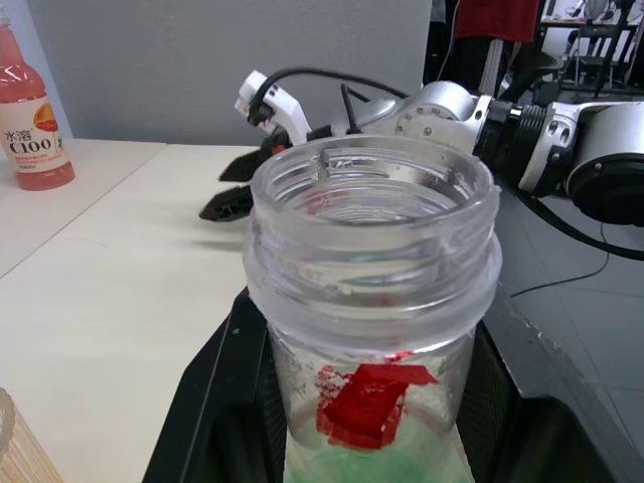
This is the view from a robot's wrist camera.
Q: what is distance of the spot at (323,367) to the camera
Report lengths in centimetres. Answer in JSON.
A: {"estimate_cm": 6.0}
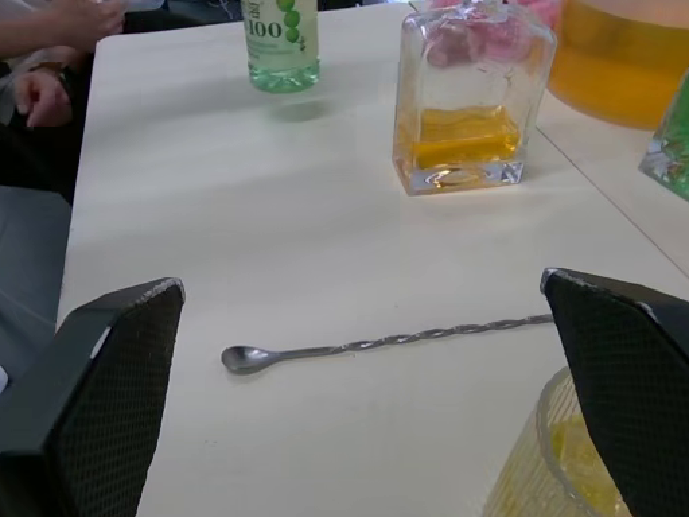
Q: what is distance of the spot at (119,173) to the camera
Report lengths in centimetres. Answer in JSON.
A: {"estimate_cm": 41.3}
